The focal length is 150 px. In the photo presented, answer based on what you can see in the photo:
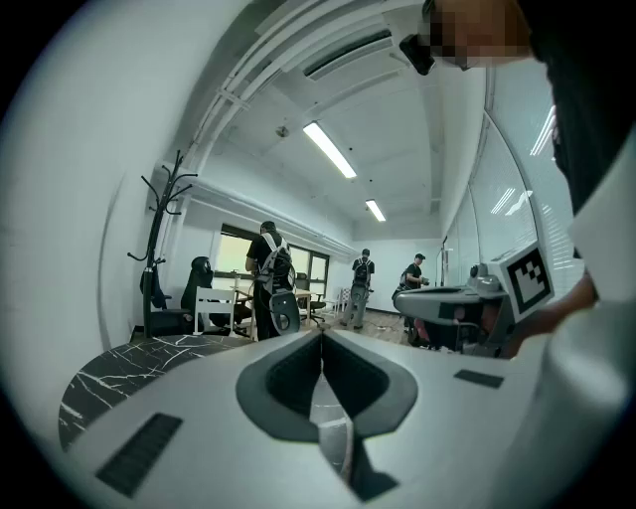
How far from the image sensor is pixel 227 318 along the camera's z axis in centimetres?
164.5

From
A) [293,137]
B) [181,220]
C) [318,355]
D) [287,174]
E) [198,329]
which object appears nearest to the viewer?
[318,355]

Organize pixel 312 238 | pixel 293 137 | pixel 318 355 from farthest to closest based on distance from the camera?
pixel 312 238 → pixel 293 137 → pixel 318 355

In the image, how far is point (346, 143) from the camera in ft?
7.869

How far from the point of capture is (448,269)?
8.670ft

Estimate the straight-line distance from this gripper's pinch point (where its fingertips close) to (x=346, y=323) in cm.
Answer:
368.3

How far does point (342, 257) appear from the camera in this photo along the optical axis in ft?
16.945

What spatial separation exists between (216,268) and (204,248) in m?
0.461

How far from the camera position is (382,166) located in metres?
2.841

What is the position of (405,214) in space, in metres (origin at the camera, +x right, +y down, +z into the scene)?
(3.057, -1.385, 4.635)

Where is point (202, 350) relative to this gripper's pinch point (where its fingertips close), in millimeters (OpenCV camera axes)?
(-482, 344, 355)

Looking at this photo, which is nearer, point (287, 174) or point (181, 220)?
point (181, 220)

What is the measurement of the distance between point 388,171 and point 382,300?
145.28 inches

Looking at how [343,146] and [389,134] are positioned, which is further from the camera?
[343,146]

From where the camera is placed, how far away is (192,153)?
1538 millimetres

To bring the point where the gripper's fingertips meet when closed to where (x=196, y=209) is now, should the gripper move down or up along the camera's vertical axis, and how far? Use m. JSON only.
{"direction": "up", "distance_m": 0.748}

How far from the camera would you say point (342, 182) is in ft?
11.463

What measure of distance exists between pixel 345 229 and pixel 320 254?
4.441 ft

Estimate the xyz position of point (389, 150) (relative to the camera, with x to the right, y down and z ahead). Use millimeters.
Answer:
(1385, -2003, 2388)

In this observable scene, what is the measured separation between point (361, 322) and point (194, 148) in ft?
14.910

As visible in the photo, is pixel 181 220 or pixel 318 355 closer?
pixel 318 355

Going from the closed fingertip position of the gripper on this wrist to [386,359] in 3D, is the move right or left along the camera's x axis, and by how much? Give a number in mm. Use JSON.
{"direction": "right", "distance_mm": 26}

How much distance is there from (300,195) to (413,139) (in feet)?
8.669

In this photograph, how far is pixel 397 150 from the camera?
7.684ft

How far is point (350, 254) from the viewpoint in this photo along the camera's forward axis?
526.5 centimetres

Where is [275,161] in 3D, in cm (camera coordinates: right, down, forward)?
(-89.6, -201.7, 289.0)

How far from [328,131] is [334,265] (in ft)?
12.514
